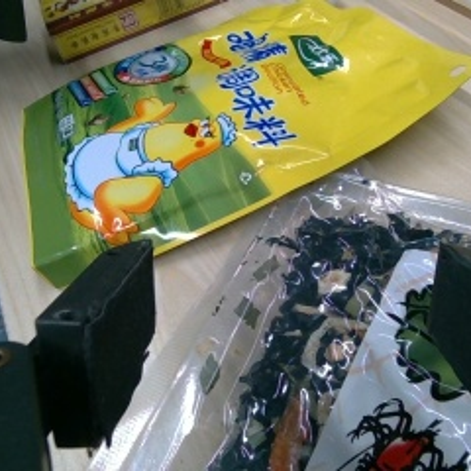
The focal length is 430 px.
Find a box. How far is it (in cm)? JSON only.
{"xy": [87, 24], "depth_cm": 26.9}
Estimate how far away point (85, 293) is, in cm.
7.4
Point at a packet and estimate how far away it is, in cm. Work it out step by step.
Location: (173, 140)
Opposite edges: (30, 199), (430, 43)
Size in pixels = √((430 - 30)² + (199 - 43)²) = 429 px
Real size ≈ 20.2 cm
Depth = focal length × real size / size in pixels = 430 × 20.2 / 429 = 20.2 cm
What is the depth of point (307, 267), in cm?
15.4
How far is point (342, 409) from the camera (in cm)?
12.3
